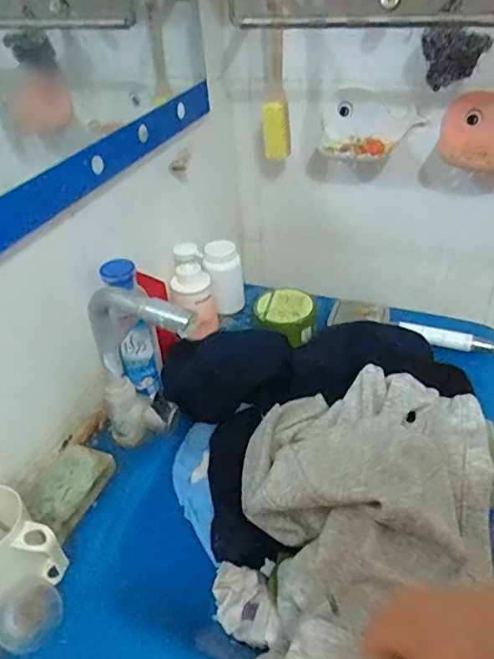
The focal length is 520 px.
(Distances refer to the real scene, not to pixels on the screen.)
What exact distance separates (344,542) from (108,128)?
81.3 centimetres

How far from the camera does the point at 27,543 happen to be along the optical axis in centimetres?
49.2

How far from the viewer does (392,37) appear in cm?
66.8

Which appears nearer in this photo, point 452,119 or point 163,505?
point 163,505

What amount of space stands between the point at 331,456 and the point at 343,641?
0.592 ft

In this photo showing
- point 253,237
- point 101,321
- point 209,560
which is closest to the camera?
point 101,321

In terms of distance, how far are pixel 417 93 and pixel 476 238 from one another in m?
0.269

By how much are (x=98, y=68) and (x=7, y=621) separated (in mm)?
839

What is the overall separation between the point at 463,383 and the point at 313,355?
20.8 centimetres

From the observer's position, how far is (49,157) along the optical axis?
1.100m

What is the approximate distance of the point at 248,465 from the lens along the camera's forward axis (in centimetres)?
63.3

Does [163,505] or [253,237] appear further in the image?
[253,237]

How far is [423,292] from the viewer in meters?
0.999

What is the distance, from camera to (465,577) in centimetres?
49.3

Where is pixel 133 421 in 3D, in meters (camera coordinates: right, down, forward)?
(-0.146, 0.119, 0.663)

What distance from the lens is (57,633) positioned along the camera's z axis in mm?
494

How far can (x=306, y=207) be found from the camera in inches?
37.67

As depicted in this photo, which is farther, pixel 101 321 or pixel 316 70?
pixel 316 70

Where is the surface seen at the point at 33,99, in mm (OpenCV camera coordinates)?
(-403, -434, 1005)

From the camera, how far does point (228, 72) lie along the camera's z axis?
83.7 cm

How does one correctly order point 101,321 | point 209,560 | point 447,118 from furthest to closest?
point 447,118, point 209,560, point 101,321

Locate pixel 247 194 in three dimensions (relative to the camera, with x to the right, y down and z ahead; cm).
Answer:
(0.1, -24.6, 96.0)

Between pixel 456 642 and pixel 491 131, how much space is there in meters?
0.688
